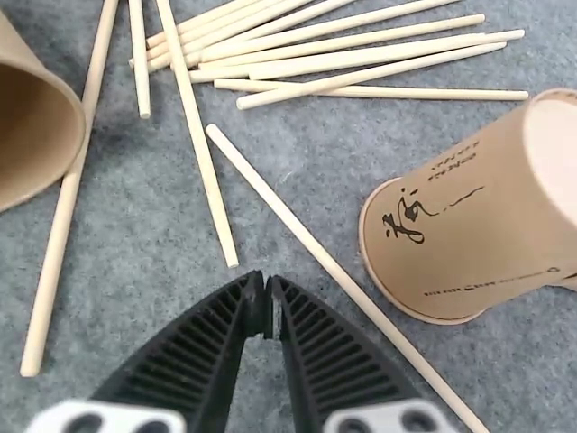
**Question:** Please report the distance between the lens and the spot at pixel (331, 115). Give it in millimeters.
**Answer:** Depth: 204 mm.

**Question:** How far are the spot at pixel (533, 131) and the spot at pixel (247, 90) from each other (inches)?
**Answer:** Best guess: 4.8 in.

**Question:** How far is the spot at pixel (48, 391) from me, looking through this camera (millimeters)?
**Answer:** The camera is 140 mm from the spot at pixel (48, 391).

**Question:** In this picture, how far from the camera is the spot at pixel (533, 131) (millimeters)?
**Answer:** Depth: 114 mm.

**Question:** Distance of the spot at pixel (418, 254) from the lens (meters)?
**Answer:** That's 0.153 m.

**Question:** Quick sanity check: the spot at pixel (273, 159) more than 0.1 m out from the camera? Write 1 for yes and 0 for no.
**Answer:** 1

